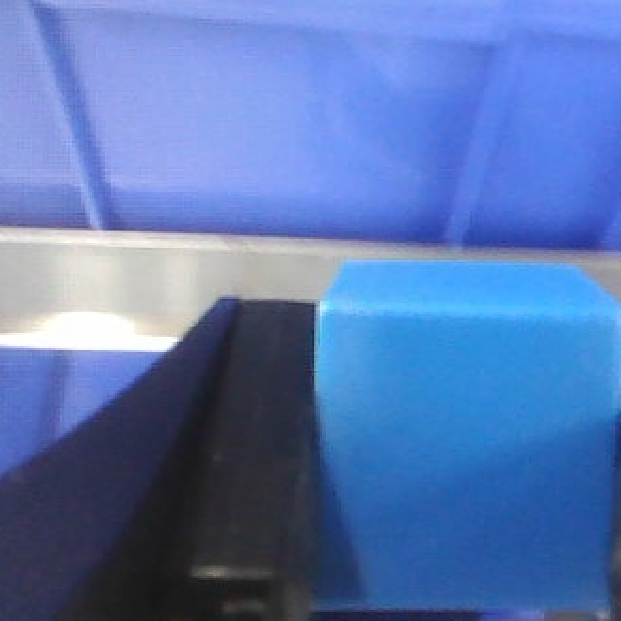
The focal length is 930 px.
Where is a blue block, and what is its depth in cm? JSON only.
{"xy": [471, 377], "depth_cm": 9.9}
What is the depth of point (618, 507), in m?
0.099
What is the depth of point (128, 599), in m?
0.068
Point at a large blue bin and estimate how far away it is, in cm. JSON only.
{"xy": [437, 8], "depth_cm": 25.8}
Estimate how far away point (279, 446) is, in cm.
8.9
